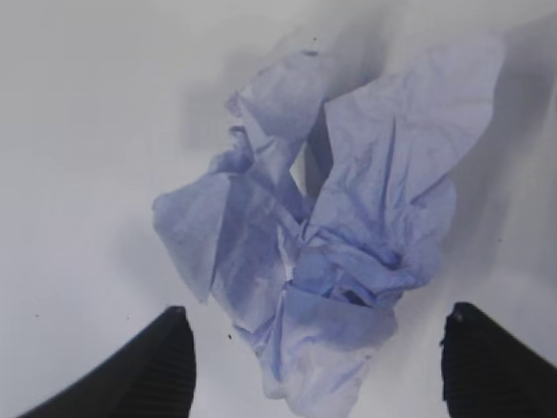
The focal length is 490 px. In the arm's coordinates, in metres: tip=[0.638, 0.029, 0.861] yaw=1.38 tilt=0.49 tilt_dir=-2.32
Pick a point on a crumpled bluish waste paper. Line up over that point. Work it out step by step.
Crumpled bluish waste paper: pixel (329, 246)
Where the gripper would land: (334, 301)
Gap right in the picture: about -0.003 m
Gap up in the picture: about 0.014 m
Picture right, in the arm's axes = (cos(yaw), sin(yaw)) = (cos(1.38), sin(1.38)) = (0.190, 0.982)
Picture up, in the arm's axes = (-sin(yaw), cos(yaw)) = (-0.982, 0.190)
Move = gap right * picture right + gap up * picture up = -0.003 * (0.190, 0.982) + 0.014 * (-0.982, 0.190) = (-0.014, 0.000) m
Target = tip + move = (0.638, 0.029) + (-0.014, 0.000) = (0.624, 0.029) m
Length of the move = sqrt((-0.014)^2 + 0.000^2) = 0.014 m
Lined up before the move (within 0.02 m)? 0.014 < 0.02, so yes
